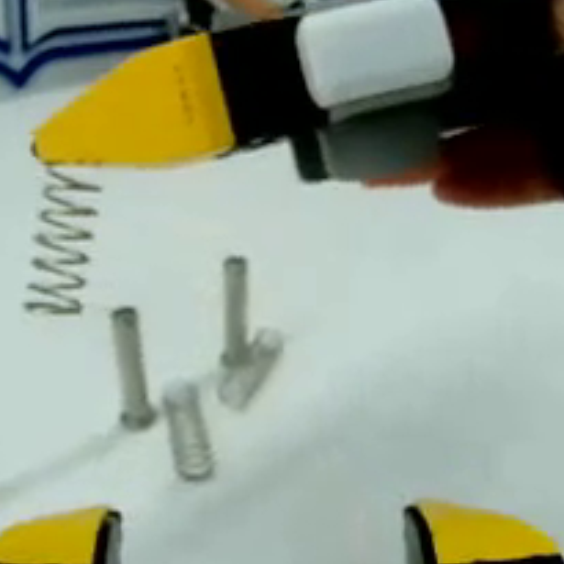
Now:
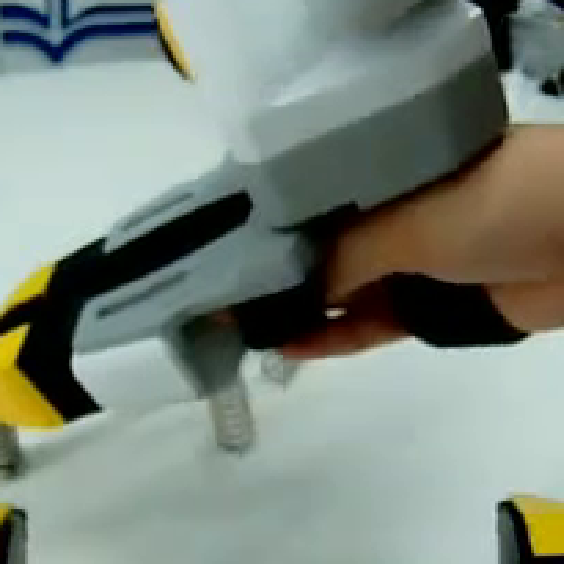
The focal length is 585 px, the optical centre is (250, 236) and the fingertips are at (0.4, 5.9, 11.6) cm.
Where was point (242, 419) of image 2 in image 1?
[200, 449]
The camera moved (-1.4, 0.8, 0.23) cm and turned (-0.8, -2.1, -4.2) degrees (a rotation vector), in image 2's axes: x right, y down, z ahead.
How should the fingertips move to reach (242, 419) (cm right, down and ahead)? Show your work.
In image 1: (200, 449)
Lens distortion: small
With the camera's turn undone = (200, 449) rotated by (0.8, 2.1, 4.2) degrees = (207, 436)
Shift in x = 207 - 242 = -35 px
Pixels from centre = 207 - 250 = -43 px
Depth = (focal length * move right - pixels from centre * move ahead) / shift = (585 * (-1.4) - (-43) * 0.23) / (-35) = (-819 - (-9.89)) / (-35) = -809.11 / (-35) = 23.1 cm
Right of the camera ≈ -0.4 cm
Down from the camera ≈ 7.5 cm
Offset = (right, down, depth) - fingertips = (-0.4, 7.5, 23.1) - (0.4, 5.9, 11.6) = (-0.8, 1.6, 11.5) cm
Is that point where the fingertips would close? no
